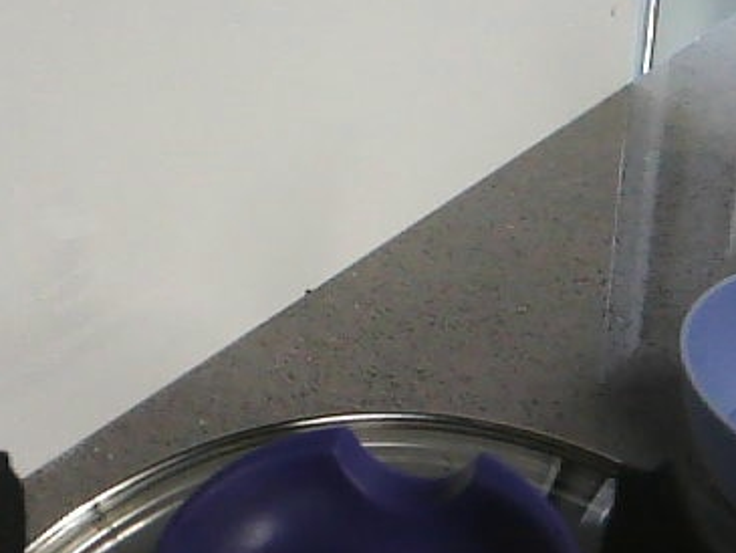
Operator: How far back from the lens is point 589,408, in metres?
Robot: 0.461 metres
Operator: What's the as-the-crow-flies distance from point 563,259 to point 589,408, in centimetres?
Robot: 12.6 centimetres
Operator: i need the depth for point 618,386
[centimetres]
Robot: 47.4 centimetres
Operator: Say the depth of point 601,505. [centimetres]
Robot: 22.0 centimetres
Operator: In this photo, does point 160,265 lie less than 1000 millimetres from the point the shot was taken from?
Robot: Yes
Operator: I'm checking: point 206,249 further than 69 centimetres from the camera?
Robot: No
